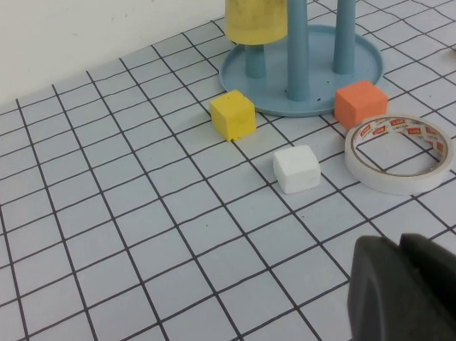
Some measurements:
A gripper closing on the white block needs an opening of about 3.9 cm.
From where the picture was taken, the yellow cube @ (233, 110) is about 52.9 cm away.
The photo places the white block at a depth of 46.5 cm.
